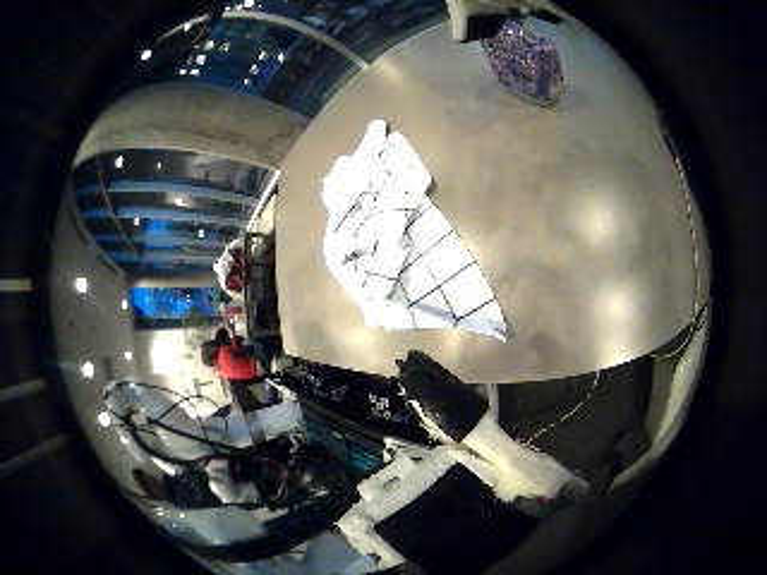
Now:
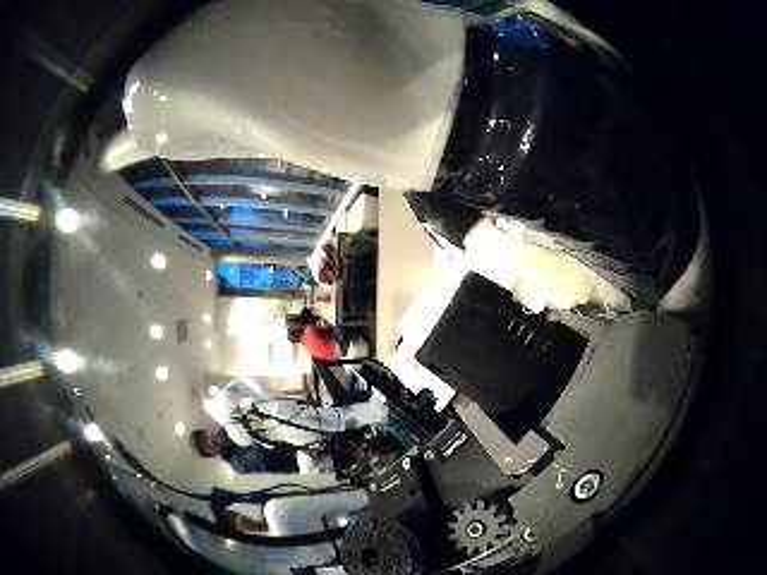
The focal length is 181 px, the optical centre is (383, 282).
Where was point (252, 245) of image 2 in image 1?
[164, 266]
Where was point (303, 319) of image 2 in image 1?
[218, 342]
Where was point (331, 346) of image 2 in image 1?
[251, 365]
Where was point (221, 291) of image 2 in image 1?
[137, 323]
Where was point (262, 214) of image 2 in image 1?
[174, 228]
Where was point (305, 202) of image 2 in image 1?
[222, 213]
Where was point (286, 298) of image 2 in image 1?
[202, 326]
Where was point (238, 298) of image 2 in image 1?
[154, 330]
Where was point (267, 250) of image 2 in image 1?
[179, 271]
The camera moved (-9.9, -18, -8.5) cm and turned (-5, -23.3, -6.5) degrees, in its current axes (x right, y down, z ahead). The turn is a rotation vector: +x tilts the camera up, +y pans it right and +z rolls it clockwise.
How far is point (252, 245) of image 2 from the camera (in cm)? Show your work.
In image 1: (164, 266)
Lens distortion: too large to triangulate
Depth ≈ 512.5 cm
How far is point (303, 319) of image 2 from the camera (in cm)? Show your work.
In image 1: (218, 342)
Lens distortion: too large to triangulate
Depth ≈ 277.0 cm
